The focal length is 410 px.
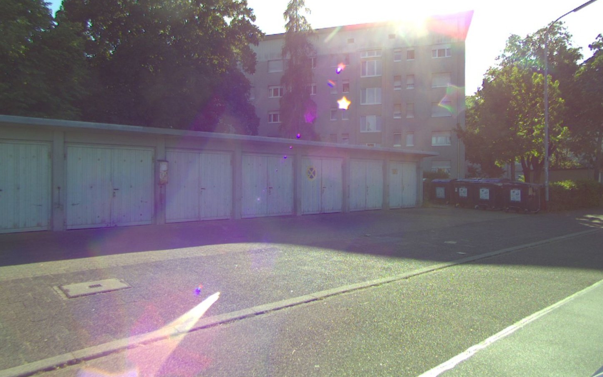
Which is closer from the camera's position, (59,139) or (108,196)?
(59,139)

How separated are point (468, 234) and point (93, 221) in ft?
34.1

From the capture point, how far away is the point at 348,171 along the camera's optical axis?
1799 cm

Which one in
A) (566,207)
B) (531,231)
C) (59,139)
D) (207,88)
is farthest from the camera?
(207,88)

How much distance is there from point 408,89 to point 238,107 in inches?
717

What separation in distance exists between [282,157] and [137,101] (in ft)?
55.1

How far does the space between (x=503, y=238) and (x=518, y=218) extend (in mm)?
5256

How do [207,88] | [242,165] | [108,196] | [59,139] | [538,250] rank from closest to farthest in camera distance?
[538,250], [59,139], [108,196], [242,165], [207,88]

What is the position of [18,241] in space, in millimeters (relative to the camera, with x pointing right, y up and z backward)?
(-6290, -1142, -8778)

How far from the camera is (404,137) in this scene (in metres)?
40.8

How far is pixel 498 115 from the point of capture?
82.9ft

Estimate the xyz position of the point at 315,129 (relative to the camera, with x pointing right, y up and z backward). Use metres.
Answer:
(1.39, 5.93, -43.12)

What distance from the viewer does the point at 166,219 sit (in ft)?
41.3

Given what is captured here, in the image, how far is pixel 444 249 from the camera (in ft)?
30.6

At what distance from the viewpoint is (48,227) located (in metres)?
10.4

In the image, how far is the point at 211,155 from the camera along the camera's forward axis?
13577mm

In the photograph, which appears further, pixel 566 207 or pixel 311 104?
pixel 311 104

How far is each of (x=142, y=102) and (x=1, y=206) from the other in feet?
52.8

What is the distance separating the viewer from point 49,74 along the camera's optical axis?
19937 millimetres

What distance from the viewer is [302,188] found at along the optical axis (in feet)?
53.8

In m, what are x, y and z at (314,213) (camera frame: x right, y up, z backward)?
(0.51, -0.95, -16.35)

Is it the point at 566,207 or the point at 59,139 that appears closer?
the point at 59,139

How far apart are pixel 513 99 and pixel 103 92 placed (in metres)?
23.7
